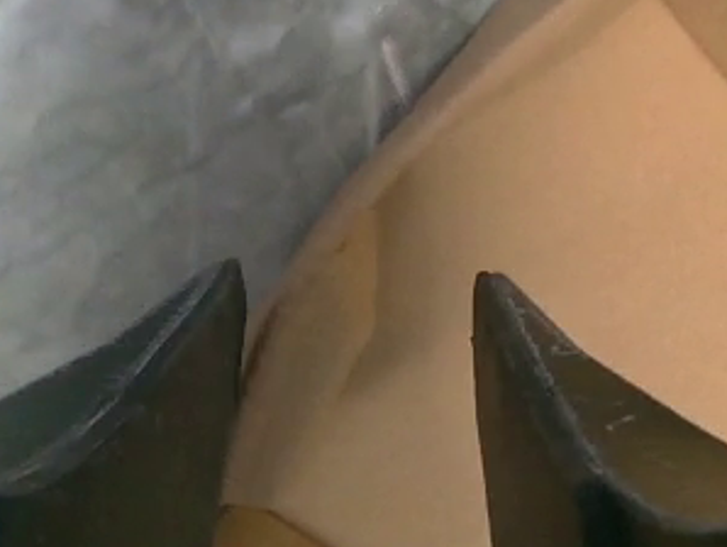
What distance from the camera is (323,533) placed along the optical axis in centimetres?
19.3

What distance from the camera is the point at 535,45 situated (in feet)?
0.519

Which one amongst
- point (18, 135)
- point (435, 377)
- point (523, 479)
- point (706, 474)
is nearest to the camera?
point (706, 474)

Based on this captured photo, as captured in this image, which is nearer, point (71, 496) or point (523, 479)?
point (71, 496)

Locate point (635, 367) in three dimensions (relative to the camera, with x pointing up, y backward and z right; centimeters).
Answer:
(-2.0, -21.2, 6.0)

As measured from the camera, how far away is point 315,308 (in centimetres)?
17.6

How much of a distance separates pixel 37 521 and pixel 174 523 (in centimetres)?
4.1

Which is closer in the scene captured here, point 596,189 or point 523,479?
point 523,479

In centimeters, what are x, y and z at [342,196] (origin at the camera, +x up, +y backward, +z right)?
(1.4, -17.5, -0.4)

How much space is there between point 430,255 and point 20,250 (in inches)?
2.96

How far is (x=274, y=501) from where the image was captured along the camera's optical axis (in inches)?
7.36

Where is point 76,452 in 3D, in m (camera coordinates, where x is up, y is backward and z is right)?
(-0.015, -0.081, -0.024)

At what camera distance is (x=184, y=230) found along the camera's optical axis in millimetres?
171

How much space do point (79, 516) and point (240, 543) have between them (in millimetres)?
107

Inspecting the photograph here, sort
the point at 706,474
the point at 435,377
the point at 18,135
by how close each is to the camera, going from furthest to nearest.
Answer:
the point at 435,377 > the point at 18,135 > the point at 706,474

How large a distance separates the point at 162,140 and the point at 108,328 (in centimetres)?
3.4

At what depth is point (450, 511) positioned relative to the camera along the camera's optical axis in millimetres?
203

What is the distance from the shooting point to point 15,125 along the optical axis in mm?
157

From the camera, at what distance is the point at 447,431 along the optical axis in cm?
19.9

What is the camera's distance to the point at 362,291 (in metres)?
0.183

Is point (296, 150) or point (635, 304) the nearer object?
point (296, 150)

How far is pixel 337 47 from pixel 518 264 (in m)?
0.058

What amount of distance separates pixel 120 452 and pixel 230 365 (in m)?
0.053
